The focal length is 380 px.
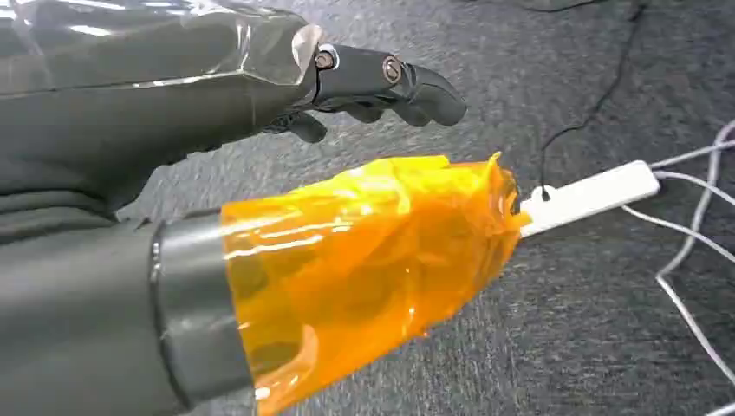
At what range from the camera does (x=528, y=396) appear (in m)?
0.505

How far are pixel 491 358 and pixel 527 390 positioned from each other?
0.196 ft

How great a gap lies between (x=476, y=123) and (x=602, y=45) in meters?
0.257

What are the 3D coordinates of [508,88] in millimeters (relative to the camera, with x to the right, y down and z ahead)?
(259, -222, 684)

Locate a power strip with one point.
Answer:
(588, 195)

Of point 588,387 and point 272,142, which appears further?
point 272,142

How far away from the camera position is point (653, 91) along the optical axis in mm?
591

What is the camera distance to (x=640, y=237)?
0.521m

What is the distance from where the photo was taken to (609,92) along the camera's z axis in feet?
2.019

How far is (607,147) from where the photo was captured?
0.580 metres

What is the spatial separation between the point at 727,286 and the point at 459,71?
0.527m

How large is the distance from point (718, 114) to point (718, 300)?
0.273 meters

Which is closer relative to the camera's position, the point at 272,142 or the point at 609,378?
the point at 609,378

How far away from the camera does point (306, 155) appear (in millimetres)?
812

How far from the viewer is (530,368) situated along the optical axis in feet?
1.693

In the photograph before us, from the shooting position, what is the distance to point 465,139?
669 mm

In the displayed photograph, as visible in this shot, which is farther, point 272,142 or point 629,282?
point 272,142

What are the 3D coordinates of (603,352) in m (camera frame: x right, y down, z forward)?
(0.311, 0.186, 0.488)
